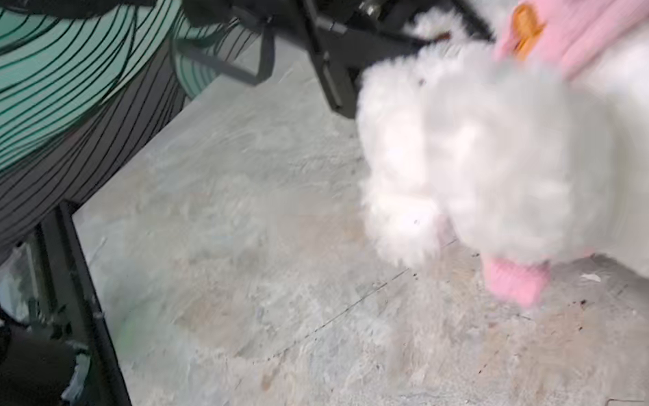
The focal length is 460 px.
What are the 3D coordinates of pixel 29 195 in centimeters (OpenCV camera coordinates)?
(-34.9, -0.6, 72.8)

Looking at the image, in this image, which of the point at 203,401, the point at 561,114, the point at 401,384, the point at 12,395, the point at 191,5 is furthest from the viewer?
the point at 12,395

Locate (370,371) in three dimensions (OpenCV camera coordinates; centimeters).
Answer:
(3.1, 10.4, 30.6)

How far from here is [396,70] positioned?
0.210m

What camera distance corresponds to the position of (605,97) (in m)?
0.123

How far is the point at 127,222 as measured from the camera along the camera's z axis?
61.5 centimetres

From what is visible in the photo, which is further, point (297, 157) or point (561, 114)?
point (297, 157)

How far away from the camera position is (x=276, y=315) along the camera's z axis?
0.388 m

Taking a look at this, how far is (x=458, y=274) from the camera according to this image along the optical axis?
302mm

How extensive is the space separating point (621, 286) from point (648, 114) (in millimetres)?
151

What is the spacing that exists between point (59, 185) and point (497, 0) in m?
0.662

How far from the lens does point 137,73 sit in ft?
2.363

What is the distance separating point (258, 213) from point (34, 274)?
0.323 m

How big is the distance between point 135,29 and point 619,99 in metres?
0.679

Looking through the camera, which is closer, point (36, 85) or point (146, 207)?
point (146, 207)

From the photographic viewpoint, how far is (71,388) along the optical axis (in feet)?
1.502

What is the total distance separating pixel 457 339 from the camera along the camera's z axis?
277 millimetres

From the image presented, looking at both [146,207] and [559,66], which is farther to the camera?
[146,207]

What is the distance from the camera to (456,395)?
10.19 inches

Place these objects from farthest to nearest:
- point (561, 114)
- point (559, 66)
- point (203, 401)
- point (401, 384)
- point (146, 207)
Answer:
point (146, 207)
point (203, 401)
point (401, 384)
point (559, 66)
point (561, 114)

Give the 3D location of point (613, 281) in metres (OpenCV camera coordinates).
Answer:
(0.164, 0.043, 0.232)

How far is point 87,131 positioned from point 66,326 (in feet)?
0.908

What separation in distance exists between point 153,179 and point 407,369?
0.443m
